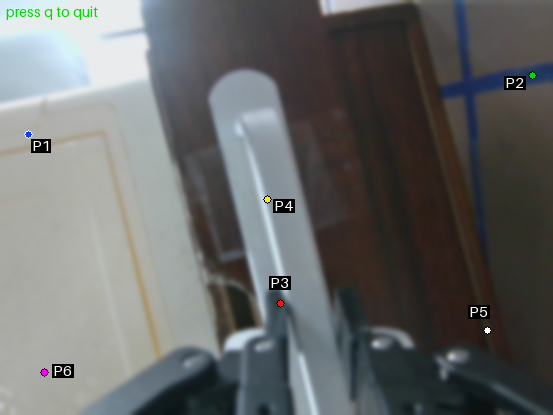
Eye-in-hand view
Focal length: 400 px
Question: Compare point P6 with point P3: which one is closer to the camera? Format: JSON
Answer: {"result": "point P3"}

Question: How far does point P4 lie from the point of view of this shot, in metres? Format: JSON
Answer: {"result_m": 0.140}

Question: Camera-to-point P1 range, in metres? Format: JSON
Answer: {"result_m": 0.274}

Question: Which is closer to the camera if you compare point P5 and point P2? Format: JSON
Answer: {"result": "point P2"}

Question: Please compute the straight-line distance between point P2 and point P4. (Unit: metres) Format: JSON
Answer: {"result_m": 0.178}

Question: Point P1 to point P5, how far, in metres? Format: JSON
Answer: {"result_m": 0.356}

